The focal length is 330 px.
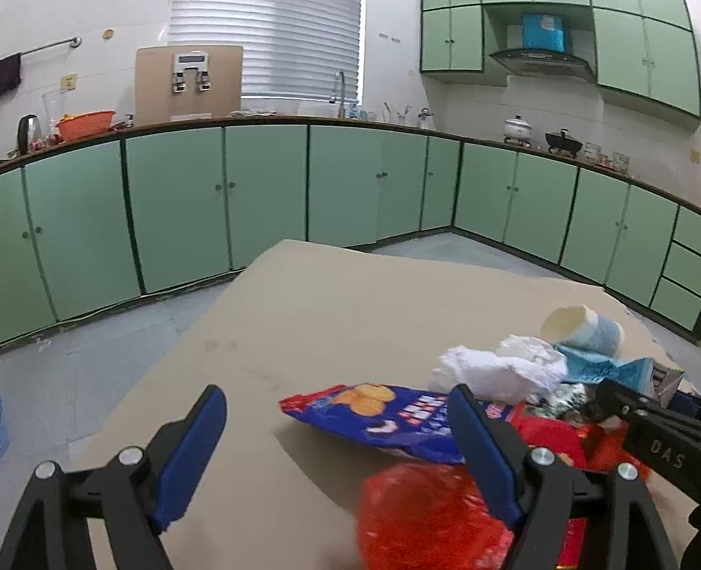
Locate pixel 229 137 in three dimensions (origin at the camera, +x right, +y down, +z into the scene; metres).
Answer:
(-0.522, -0.653, 1.285)

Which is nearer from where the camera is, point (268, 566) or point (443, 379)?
point (268, 566)

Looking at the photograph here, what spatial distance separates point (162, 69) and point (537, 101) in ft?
8.903

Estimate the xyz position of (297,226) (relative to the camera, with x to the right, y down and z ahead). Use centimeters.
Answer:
(-27.4, -30.2, 169.0)

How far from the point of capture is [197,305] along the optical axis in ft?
4.417

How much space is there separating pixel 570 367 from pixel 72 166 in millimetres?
1493

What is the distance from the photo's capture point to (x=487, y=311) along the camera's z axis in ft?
1.217

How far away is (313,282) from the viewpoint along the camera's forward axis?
42.0cm

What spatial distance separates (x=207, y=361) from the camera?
0.875 feet

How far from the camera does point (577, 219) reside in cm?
180.0

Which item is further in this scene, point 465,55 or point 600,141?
point 465,55

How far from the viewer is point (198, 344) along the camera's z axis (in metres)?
0.287

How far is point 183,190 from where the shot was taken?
124.6 centimetres

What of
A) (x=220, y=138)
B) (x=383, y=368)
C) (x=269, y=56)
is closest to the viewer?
(x=383, y=368)

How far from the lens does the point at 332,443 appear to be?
0.651 ft

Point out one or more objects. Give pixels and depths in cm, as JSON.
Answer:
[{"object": "chip bag", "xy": [380, 421], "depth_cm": 18.1}]

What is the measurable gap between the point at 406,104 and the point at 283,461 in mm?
2904

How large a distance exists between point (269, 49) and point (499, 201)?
190.3cm
